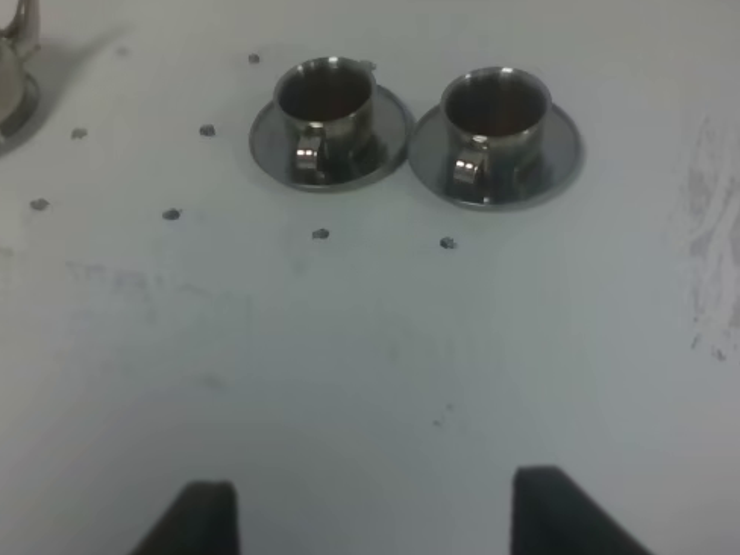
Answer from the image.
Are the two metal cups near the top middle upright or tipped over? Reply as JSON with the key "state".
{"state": "upright"}
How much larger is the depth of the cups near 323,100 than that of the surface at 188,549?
approx. 43.9 cm
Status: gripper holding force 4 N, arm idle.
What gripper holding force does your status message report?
The reported gripper holding force is 4 N.
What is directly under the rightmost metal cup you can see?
The rightmost metal cup is on a round metal saucer.
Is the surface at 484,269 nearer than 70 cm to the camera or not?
yep
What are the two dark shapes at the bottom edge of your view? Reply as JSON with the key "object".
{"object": "gripper fingers"}
